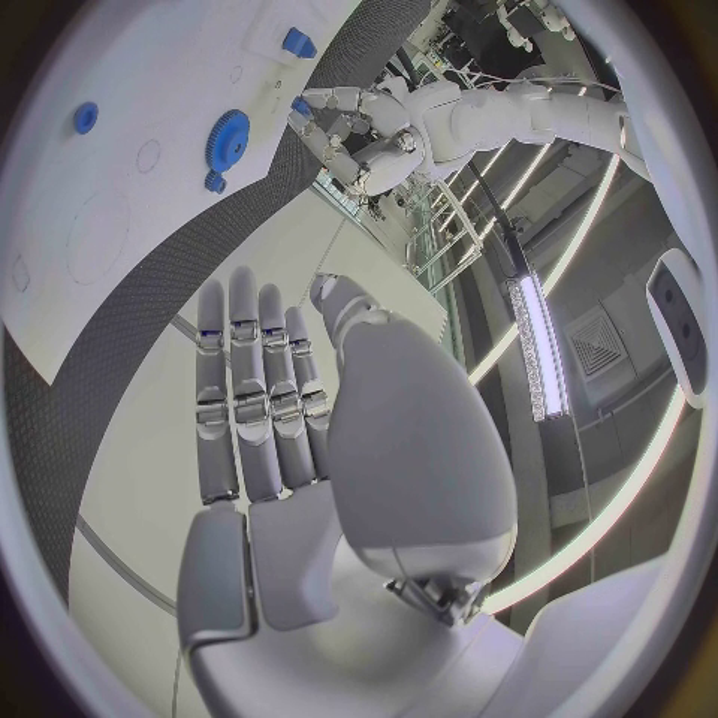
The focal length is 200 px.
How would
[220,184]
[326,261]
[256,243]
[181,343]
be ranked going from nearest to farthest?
[220,184]
[181,343]
[256,243]
[326,261]

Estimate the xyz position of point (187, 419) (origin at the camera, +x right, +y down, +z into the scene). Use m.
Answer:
(-0.738, 0.218, 0.723)

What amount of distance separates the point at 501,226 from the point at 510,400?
205.3 cm

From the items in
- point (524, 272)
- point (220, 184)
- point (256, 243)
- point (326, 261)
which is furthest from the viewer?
point (326, 261)

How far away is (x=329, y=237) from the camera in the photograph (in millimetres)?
1294

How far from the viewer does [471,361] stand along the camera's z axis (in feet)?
8.382

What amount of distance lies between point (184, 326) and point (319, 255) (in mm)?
895

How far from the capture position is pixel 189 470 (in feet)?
2.401

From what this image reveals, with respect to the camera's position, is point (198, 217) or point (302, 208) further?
point (302, 208)

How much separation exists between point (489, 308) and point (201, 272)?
10.220 feet

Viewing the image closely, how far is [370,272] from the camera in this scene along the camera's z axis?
1.447 m

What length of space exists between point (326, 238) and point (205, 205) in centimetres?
120.0

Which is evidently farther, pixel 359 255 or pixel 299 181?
pixel 359 255

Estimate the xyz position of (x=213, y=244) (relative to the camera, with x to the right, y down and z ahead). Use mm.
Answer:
(-240, -159, 282)

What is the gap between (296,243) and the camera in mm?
1209

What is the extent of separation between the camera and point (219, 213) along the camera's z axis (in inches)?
9.62

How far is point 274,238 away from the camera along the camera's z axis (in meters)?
1.135

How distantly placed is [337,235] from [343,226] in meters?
0.068

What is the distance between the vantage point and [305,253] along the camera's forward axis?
1.248 meters

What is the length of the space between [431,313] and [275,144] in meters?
1.693

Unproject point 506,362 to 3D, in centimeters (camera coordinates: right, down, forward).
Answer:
(190.2, 3.7, 208.7)

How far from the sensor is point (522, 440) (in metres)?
1.655
